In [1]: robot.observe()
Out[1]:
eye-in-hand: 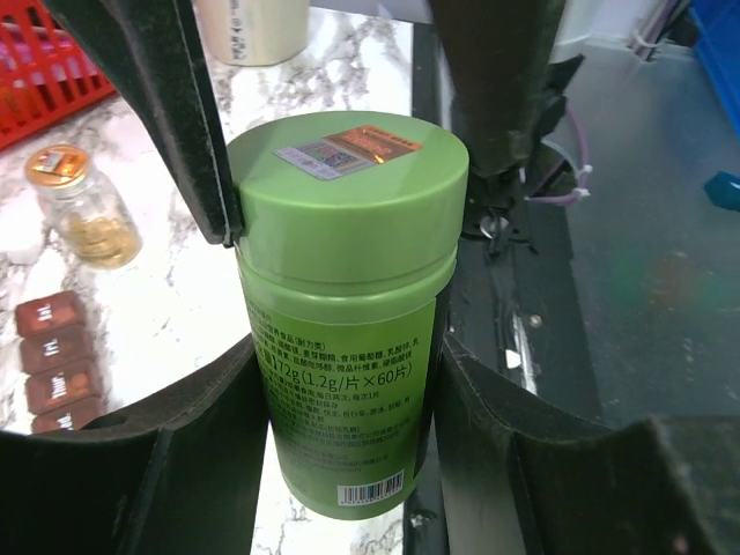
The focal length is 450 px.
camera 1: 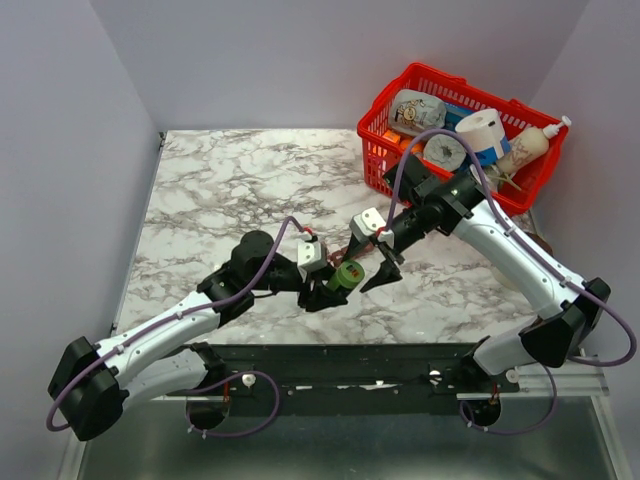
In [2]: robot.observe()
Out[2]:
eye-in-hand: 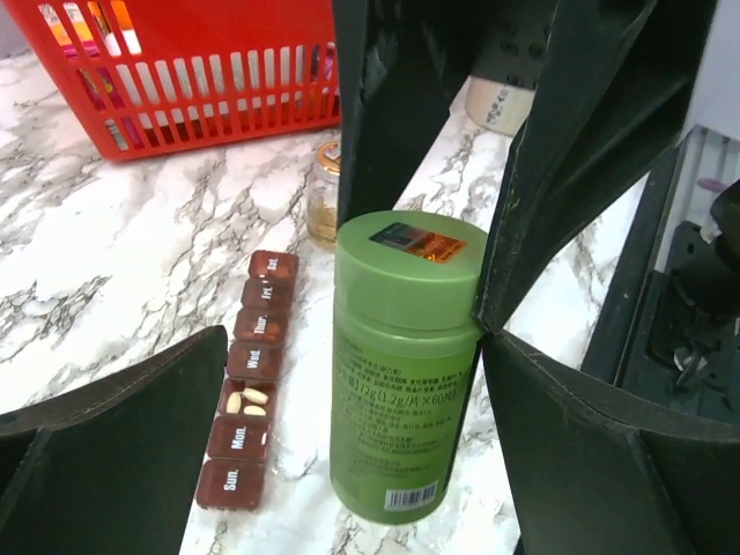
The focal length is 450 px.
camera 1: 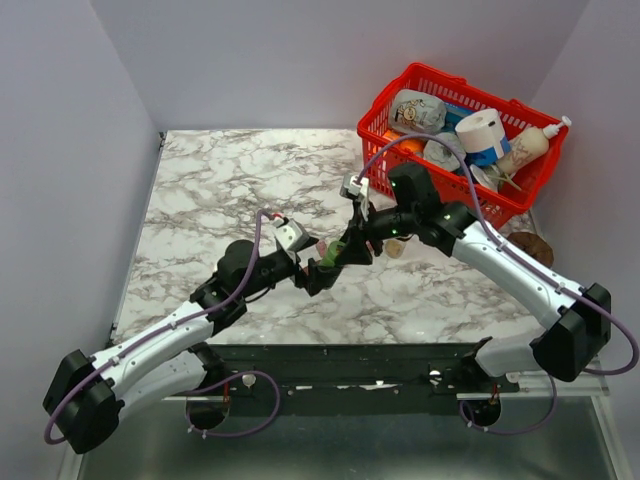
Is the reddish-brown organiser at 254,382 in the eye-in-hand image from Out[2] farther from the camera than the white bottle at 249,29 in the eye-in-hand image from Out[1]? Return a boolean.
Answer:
False
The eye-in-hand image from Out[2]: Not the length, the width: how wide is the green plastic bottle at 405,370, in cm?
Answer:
4.6 centimetres.
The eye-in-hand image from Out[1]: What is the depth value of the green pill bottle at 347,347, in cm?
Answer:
9.0 centimetres.
